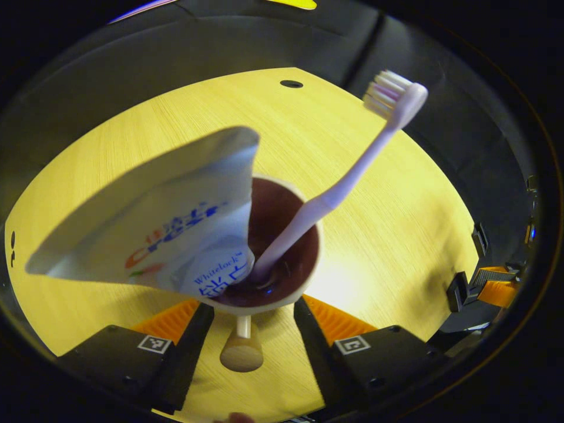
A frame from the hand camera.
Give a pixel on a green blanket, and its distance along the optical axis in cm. I don't see any green blanket in this image.
At which pixel can you see the wooden desktop, and how far away, in cm? [396, 235], 23.9 centimeters
